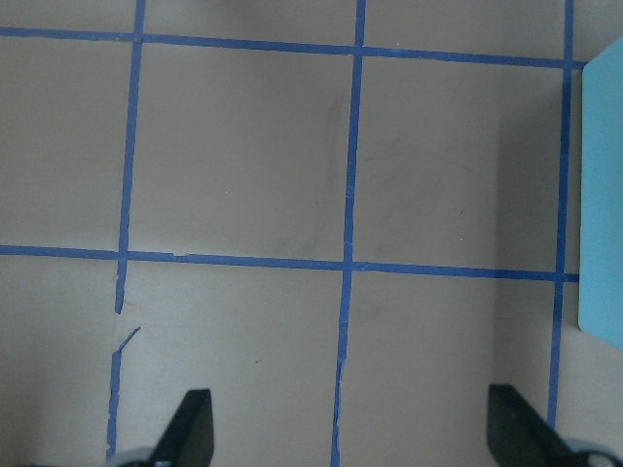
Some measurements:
Seen from the camera, point <18, 400> lies at a depth of 49.3 centimeters.
Looking through the camera, point <311, 64> is about 50.3 centimeters away.
The camera is separated from point <437, 257> by 50.4 centimeters.
A straight line from point <311, 64> to point <377, 149> would be 11.9 centimeters long.
